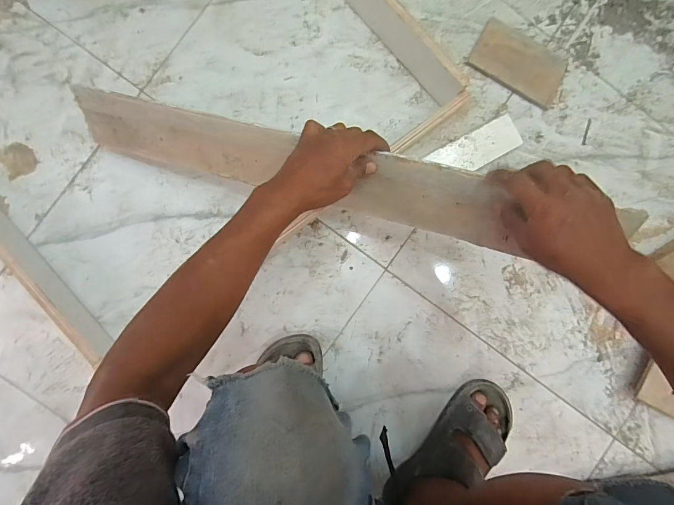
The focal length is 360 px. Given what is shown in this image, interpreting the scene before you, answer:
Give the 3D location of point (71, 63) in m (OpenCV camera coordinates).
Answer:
(-0.427, -0.304, 0.583)

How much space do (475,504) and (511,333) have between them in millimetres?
287

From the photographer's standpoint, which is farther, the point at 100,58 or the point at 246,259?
the point at 100,58

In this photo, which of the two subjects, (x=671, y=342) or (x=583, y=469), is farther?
(x=583, y=469)

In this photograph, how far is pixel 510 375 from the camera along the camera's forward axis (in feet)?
2.026

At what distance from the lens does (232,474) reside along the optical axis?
20.6 centimetres

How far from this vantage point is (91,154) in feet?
1.914

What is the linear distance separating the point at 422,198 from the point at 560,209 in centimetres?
14.9

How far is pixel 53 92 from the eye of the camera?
578 mm

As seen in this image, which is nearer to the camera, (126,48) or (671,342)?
(671,342)

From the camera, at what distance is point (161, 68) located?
0.590 m

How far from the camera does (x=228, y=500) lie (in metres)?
0.202

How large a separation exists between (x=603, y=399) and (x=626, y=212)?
1.418 ft

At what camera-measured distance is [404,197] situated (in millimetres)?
430

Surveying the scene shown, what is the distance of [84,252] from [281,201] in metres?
0.424

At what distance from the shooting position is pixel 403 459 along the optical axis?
0.600 m

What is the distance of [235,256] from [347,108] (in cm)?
38.0

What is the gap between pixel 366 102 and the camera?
60.8 centimetres

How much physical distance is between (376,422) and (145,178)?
555mm

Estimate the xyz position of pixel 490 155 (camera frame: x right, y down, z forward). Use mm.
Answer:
(255, -161, 600)

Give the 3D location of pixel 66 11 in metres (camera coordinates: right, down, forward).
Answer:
(-0.437, -0.390, 0.584)
